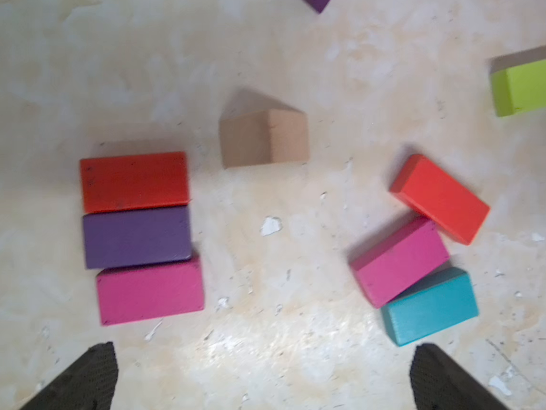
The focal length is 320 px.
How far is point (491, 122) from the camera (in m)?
0.229
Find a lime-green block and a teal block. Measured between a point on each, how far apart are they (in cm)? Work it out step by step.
Lime-green block: pixel (539, 84), depth ≈ 21.6 cm
Teal block: pixel (434, 305), depth ≈ 21.2 cm
Offset across the image ≈ 15.7 cm
Depth offset = 21.6 − 21.2 = 0.4 cm
Straight-line distance = √(offset across the image² + depth offset²) = √(15.7² + 0.4²) = 15.7 cm
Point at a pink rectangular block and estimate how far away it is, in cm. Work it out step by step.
Pixel: (406, 257)
Opposite edges: (361, 288), (438, 234)
Size in the image = √((438 − 361)² + (288 − 234)²) = 94 px
True size ≈ 6.1 cm
Distance = focal length × true size ÷ size in the image = 320 × 6.1 ÷ 94 = 20.8 cm
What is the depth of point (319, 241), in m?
0.216
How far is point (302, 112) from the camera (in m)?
0.211
